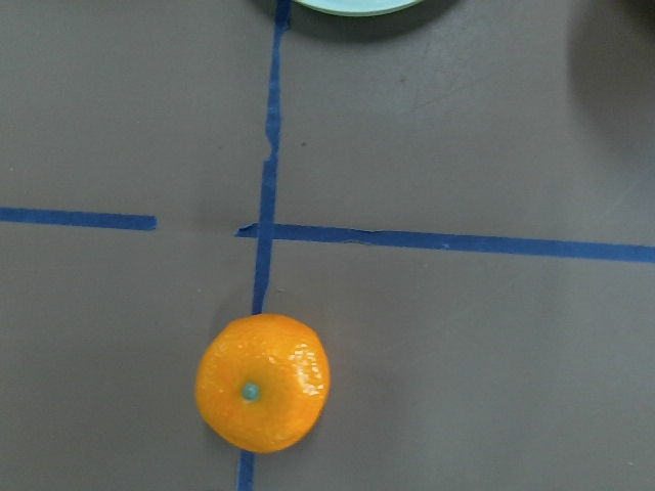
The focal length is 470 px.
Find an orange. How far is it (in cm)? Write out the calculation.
Pixel: (262, 383)
Edges: (232, 443), (294, 319)
Span in pixels = sqrt((294 - 232)^2 + (443 - 319)^2) = 139 px
True span: about 7.1 cm
Distance = focal length * true span / span in pixels = 470 * 7.1 / 139 = 24.0 cm
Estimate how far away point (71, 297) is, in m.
0.311
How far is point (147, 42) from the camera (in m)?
0.318
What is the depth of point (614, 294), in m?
0.283
